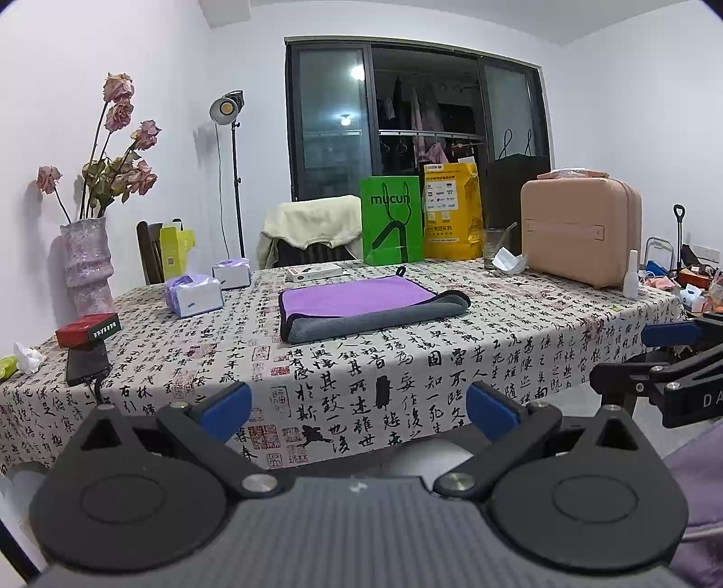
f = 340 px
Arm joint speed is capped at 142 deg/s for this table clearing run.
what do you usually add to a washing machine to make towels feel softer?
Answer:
Fabric softener
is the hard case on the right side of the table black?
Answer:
No, it's pinkish beige
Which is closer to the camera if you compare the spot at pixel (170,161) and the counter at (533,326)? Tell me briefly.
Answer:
The counter at (533,326) sits closer.
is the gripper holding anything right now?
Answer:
No, nothing in it
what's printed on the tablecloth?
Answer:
Chinese characters and red seal stamps
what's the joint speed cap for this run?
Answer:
142 deg/s
